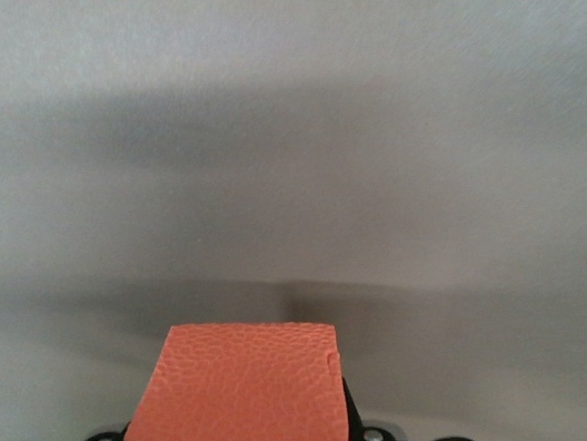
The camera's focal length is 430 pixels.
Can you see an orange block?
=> yes
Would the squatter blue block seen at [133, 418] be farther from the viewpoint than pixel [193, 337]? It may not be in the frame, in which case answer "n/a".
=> n/a
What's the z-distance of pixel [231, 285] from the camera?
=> 20.4 cm
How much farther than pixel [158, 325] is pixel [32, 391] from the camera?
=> 4.4 cm
